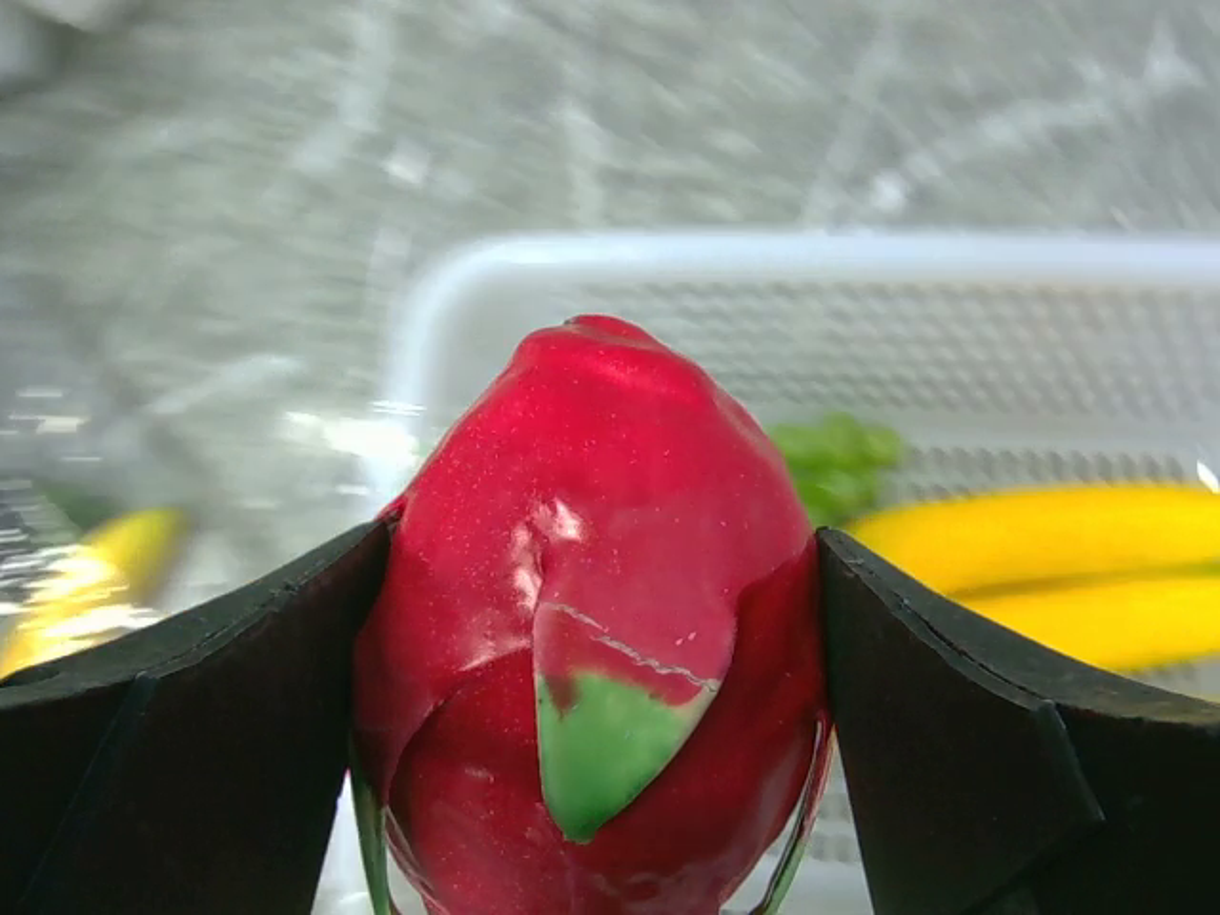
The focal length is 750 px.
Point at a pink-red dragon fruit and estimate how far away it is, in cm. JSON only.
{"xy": [603, 610], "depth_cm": 9.9}
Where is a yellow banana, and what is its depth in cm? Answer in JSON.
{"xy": [1039, 565], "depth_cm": 27.4}
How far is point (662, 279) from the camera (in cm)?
24.9
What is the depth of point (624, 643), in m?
0.097
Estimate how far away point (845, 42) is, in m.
0.361
